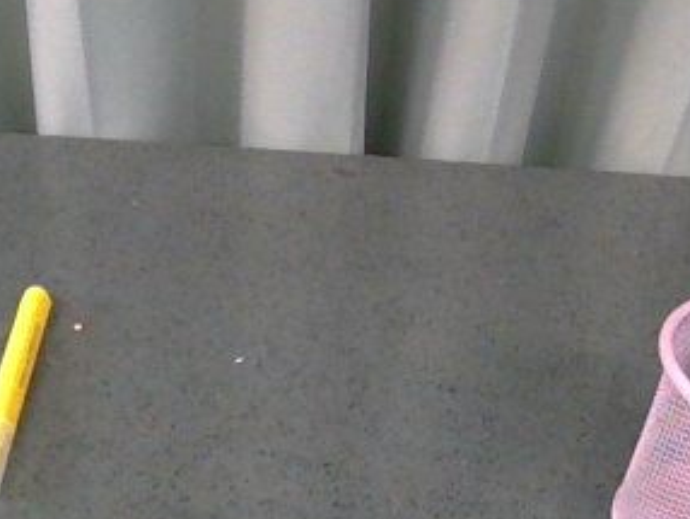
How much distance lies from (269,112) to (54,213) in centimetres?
16.8

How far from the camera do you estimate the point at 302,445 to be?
1.451ft

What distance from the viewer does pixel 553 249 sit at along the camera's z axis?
60.2cm

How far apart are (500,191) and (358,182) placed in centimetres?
9.6

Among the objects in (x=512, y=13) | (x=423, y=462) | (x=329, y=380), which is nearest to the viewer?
(x=423, y=462)

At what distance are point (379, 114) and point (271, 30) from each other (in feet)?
0.36

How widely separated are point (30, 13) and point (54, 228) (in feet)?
0.52

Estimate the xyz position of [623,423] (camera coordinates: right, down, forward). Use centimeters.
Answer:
(13.1, 7.8, 47.8)

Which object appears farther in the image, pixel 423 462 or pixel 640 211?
pixel 640 211

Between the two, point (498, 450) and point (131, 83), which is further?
point (131, 83)

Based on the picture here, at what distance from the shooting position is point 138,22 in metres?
0.62

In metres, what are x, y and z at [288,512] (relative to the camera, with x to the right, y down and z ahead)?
(-0.025, 0.106, 0.410)

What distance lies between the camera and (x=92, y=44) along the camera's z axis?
611mm

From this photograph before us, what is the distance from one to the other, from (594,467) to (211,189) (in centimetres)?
29.7

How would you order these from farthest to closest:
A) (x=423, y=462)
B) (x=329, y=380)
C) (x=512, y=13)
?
(x=512, y=13), (x=329, y=380), (x=423, y=462)

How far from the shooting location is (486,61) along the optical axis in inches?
25.17

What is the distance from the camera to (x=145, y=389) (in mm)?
460

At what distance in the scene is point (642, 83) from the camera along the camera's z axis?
0.66 metres

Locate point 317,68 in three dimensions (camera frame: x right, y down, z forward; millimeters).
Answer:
(-19, -126, 634)

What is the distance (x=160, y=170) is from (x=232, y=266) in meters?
0.12

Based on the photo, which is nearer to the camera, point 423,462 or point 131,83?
point 423,462

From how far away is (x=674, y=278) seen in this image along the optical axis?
1.935ft

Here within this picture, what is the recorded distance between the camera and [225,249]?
1.854 feet
